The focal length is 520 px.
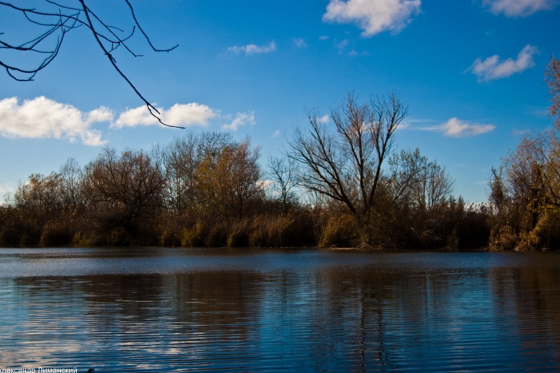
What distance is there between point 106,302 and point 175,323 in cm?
267

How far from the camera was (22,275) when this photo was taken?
47.3ft

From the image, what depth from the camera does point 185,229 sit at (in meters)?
37.1

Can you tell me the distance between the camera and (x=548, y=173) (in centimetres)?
2708

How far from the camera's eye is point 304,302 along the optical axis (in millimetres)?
8642

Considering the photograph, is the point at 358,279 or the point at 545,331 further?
the point at 358,279

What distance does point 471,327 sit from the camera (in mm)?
6236

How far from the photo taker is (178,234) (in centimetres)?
3738

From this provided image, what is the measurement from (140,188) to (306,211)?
13760mm

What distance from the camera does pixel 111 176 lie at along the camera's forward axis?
136 ft

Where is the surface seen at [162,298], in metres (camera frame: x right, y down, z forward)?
(-2.12, 2.01, 9.34)

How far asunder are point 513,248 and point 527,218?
1797 mm

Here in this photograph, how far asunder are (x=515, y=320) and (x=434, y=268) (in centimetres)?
925

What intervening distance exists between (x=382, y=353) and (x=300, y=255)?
1926 cm

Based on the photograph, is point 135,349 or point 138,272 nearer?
point 135,349

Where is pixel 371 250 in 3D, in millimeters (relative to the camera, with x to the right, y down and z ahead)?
(5199, 3653, 29535)

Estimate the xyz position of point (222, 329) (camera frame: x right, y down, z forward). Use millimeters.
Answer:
(-696, 1741, 6283)

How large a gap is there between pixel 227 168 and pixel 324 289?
3498 cm

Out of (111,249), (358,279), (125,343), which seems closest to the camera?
(125,343)

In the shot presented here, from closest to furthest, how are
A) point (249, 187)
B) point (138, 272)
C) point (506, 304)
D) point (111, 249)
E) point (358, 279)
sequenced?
1. point (506, 304)
2. point (358, 279)
3. point (138, 272)
4. point (111, 249)
5. point (249, 187)

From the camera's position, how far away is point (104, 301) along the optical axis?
8.97m

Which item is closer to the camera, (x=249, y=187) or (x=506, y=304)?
(x=506, y=304)

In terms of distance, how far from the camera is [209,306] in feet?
27.0
